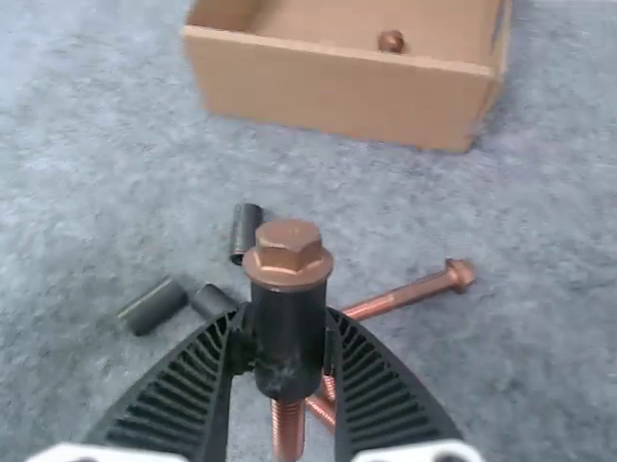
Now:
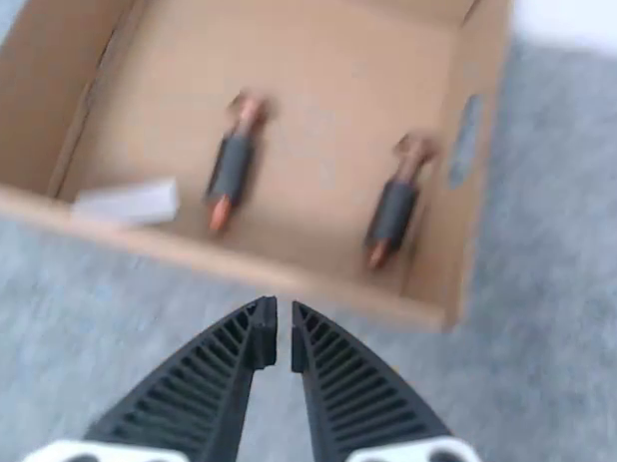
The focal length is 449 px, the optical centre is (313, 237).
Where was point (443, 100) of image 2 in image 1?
[477, 30]
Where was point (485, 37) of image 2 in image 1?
out of view
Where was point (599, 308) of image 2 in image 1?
out of view
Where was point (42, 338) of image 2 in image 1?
[203, 170]
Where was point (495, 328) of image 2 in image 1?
[542, 155]
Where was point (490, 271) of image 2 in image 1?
[531, 122]
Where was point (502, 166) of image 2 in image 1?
[529, 62]
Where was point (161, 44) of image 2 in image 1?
[280, 16]
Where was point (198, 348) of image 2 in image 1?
on the gripper
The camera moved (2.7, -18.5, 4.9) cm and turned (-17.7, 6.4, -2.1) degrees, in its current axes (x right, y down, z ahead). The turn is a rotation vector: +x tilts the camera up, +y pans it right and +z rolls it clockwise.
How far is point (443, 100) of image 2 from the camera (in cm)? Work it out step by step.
In image 1: (477, 30)
Lens distortion: small
Corrected for the turn = (477, 30) rotated by (17.7, -6.4, 2.1) degrees = (463, -153)
Disparity in y = -153 − 100 = -253 px
Pixels from centre = -153 − 237 = -390 px
Depth = (focal length × move down − pixels from centre × move ahead) ÷ disparity = (449 × (-18.5) − (-390) × 4.9) ÷ (-253) = (-8306.5 − (-1911)) ÷ (-253) = -6395.5 ÷ (-253) = 25.3 cm
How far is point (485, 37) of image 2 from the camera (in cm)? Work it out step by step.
In image 1: out of view, so can't triangulate
Estimated depth ≈ 22.1 cm
